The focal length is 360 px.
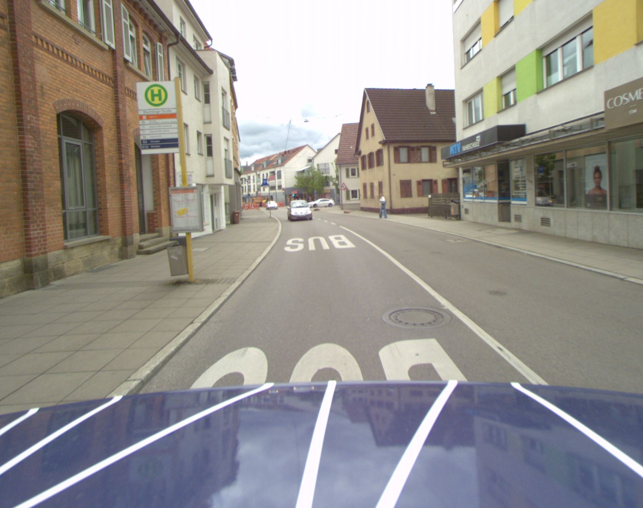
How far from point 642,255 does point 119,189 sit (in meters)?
13.0

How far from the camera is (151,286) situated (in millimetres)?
7537

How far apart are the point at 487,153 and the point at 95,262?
1475 centimetres

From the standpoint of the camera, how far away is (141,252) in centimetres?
1129

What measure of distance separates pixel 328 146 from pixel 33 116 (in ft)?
234

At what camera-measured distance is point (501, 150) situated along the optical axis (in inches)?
514

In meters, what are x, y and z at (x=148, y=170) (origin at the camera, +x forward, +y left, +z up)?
(12.81, 6.23, 3.05)

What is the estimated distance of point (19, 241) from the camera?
6784mm

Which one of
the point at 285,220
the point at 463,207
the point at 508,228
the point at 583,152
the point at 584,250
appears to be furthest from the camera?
the point at 285,220

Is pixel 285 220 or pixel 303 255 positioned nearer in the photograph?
pixel 303 255

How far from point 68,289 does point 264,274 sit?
3955 millimetres

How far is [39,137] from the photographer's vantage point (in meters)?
7.14

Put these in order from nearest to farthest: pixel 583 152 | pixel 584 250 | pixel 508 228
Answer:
pixel 584 250
pixel 583 152
pixel 508 228

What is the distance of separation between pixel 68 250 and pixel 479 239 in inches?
449

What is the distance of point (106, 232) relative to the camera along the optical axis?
31.5ft

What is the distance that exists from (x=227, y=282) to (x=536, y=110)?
10.7 m

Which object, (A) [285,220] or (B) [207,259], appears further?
(A) [285,220]

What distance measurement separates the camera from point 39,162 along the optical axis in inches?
282

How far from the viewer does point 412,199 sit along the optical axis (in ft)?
92.3

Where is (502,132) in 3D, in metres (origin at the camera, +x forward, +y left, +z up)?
(11.44, -6.16, 4.13)

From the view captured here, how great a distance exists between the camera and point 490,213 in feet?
49.4

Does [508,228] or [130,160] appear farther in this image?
[508,228]

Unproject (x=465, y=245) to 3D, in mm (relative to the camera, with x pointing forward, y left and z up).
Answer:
(10795, -4423, 289)
